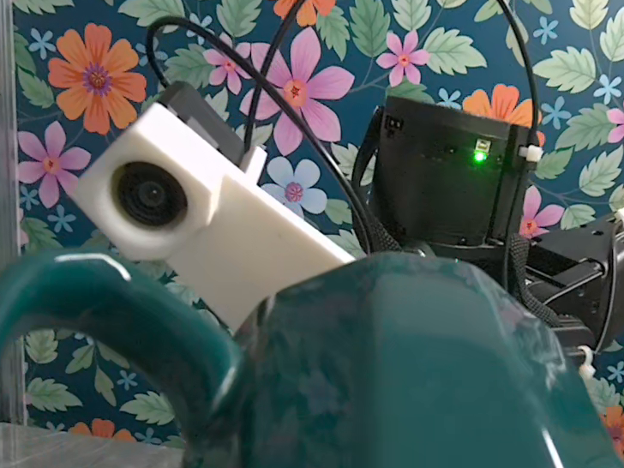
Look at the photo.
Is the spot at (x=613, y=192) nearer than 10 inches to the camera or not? No.
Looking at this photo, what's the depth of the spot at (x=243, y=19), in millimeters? 728 millimeters.
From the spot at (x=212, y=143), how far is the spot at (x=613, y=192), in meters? 0.657 meters.
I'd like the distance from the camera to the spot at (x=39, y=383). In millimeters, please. 863 millimeters.
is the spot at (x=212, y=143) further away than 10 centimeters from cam Yes.
